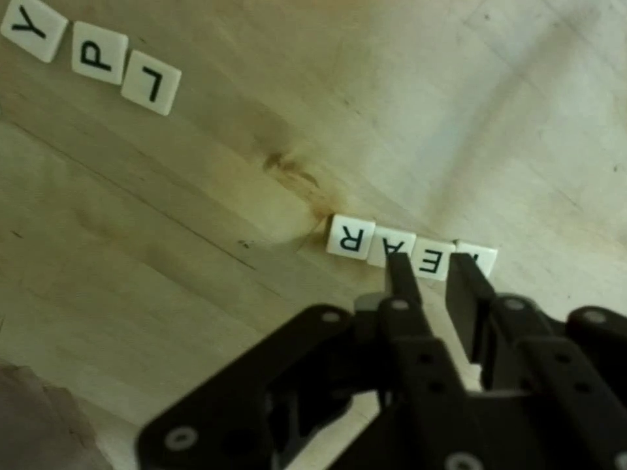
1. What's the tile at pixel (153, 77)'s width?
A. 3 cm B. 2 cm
B
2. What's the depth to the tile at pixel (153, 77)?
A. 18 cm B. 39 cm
A
